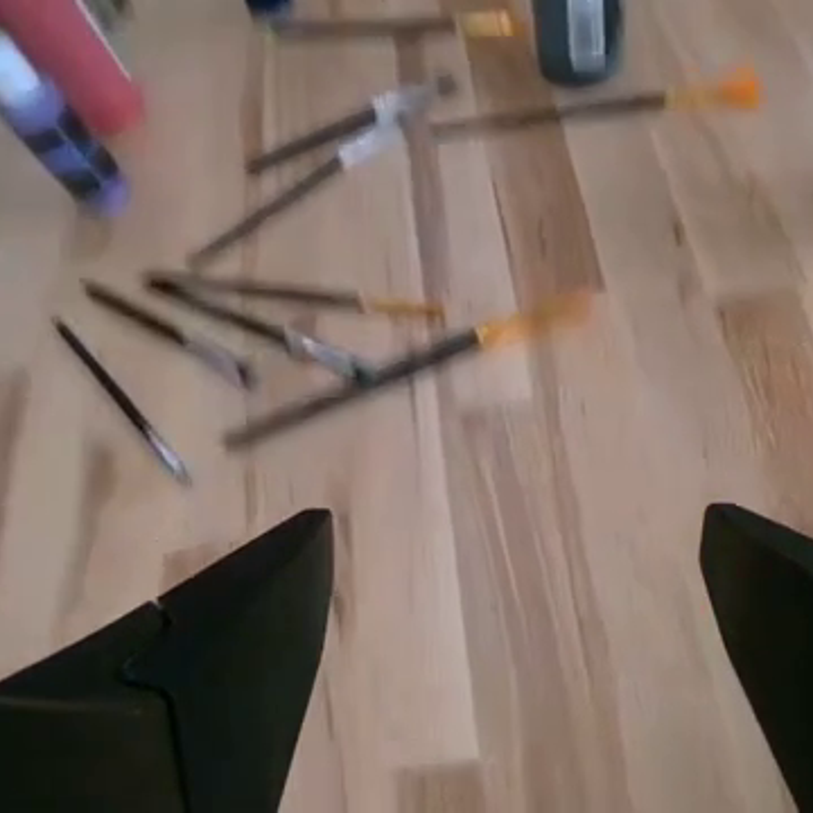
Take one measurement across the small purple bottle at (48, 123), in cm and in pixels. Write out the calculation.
True span ≈ 3.1 cm
Edges: (24, 143), (68, 108)
Span in pixels = √((68 - 24)² + (143 - 108)²) = 56 px
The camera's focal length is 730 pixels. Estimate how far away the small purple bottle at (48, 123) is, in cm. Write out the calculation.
Depth = focal length × true span / span in pixels = 730 × 3.1 / 56 = 40.4 cm
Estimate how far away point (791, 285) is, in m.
0.334
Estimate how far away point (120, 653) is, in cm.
6.3
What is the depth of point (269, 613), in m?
0.079
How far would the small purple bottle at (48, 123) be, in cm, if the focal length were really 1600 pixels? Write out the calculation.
Depth = focal length × true span / span in pixels = 1600 × 3.1 / 56 = 88.6 cm
